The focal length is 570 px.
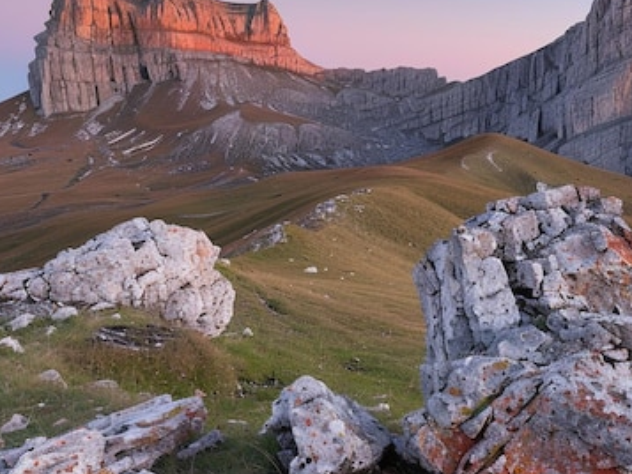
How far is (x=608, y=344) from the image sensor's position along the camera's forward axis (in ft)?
31.6

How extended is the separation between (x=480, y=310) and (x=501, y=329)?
73cm

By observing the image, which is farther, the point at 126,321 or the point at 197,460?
the point at 126,321

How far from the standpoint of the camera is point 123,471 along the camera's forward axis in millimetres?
10046

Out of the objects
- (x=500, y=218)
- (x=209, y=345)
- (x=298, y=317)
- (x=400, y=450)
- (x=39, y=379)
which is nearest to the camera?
(x=400, y=450)

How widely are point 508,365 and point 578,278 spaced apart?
392 cm

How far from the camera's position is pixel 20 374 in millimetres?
17328

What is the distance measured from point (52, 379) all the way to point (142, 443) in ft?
24.8

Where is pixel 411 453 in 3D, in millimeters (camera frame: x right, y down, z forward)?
(1587, 3604, 9123)

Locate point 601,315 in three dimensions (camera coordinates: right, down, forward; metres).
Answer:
(5.62, 1.54, 10.57)

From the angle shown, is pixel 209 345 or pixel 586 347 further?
pixel 209 345

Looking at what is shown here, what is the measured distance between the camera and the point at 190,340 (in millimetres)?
21114

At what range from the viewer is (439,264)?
14005 millimetres

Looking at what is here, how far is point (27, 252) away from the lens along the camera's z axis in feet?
231

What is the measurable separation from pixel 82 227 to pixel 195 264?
5353cm

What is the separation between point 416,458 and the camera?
9.01 m

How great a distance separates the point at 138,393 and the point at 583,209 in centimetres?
1382

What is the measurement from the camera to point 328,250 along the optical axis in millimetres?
49314

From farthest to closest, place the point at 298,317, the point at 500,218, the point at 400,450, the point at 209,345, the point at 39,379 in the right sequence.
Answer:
the point at 298,317 > the point at 209,345 > the point at 39,379 > the point at 500,218 > the point at 400,450

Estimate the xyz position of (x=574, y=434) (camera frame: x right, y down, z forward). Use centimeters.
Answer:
(386, 295, 792)

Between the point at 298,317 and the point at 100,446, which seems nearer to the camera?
the point at 100,446

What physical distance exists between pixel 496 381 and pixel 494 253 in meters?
4.86

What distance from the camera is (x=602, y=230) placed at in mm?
12783
